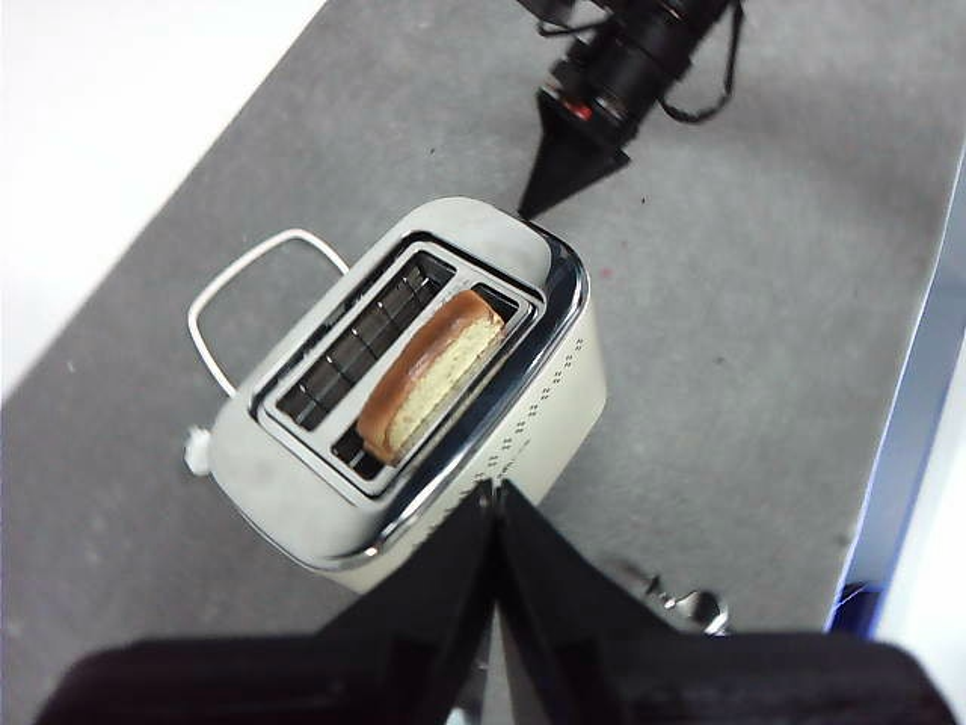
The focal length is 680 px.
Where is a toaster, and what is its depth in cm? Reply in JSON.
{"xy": [290, 461], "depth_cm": 39.9}
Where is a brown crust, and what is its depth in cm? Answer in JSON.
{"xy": [468, 308], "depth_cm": 37.5}
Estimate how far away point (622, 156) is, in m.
0.49
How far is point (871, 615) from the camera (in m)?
0.46
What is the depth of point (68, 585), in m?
0.60
